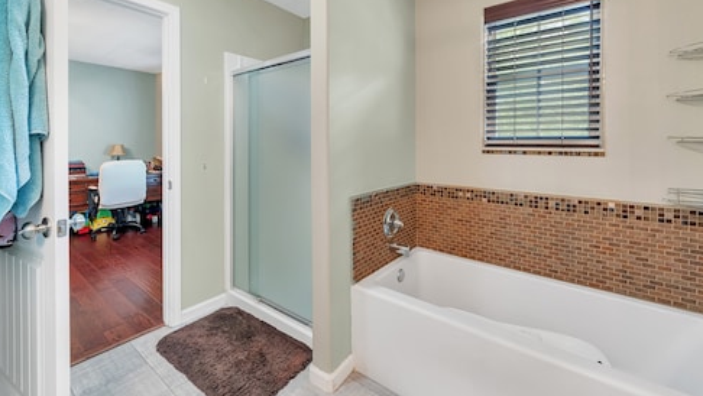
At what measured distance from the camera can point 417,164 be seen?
2.40m

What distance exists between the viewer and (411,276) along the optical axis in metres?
2.20

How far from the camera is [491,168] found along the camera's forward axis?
6.95ft

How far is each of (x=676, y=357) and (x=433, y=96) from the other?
1785 millimetres

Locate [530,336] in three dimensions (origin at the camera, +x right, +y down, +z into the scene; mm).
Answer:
(781, 610, 1541)

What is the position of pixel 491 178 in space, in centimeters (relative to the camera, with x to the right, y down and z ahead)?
(85, -12, 212)

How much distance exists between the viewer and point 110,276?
293 centimetres

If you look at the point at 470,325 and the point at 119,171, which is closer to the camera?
the point at 470,325

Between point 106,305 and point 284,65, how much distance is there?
7.14 ft

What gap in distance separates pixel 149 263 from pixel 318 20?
3002mm

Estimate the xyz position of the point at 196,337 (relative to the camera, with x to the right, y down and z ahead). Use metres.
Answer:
(-0.98, 0.87, 2.06)

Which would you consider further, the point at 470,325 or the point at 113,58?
the point at 113,58

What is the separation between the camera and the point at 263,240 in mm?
2357

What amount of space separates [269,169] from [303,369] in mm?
1253

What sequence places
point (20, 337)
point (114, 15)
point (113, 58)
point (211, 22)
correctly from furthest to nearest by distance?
point (113, 58) → point (114, 15) → point (211, 22) → point (20, 337)

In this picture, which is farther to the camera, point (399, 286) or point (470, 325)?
point (399, 286)

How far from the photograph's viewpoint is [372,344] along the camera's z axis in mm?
1750

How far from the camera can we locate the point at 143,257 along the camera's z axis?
3481 millimetres

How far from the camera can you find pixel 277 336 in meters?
2.12

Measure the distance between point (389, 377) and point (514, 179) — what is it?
1315 millimetres

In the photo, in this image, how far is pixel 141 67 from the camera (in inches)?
207

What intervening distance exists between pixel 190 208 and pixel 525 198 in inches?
84.0

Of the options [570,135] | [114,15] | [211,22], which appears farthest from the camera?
[114,15]
